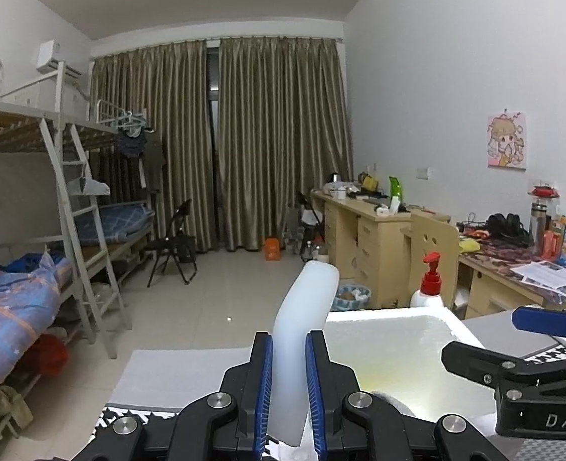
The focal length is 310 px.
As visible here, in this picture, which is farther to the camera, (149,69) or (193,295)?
(149,69)

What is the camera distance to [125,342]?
1.776 metres

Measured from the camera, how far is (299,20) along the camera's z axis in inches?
136.73

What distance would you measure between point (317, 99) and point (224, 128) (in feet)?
3.999

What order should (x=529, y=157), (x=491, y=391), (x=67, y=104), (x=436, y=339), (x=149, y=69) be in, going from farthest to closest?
(x=149, y=69) → (x=67, y=104) → (x=529, y=157) → (x=436, y=339) → (x=491, y=391)

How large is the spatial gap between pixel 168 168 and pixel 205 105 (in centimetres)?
90.8

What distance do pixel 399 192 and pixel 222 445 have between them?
9.098ft

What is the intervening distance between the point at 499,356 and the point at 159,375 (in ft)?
1.526

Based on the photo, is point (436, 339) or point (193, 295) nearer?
point (436, 339)

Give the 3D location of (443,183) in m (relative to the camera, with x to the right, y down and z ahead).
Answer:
(1.134, -0.354, 1.967)

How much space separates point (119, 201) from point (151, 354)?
3.662 m

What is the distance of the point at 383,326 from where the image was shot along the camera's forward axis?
0.919 feet

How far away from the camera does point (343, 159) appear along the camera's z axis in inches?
152.00

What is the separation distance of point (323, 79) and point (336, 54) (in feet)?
1.381

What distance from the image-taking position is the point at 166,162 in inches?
141.13

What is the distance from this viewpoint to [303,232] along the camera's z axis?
11.248ft

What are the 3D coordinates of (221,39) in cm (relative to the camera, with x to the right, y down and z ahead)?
(-78.8, -246.9, 337.1)

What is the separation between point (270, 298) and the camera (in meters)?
2.495

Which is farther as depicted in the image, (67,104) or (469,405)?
(67,104)

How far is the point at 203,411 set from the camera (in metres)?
0.067

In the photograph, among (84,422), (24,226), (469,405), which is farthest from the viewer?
(24,226)

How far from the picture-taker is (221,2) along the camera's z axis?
9.623ft

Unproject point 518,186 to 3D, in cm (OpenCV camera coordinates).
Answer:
(122.4, -26.4, 126.5)
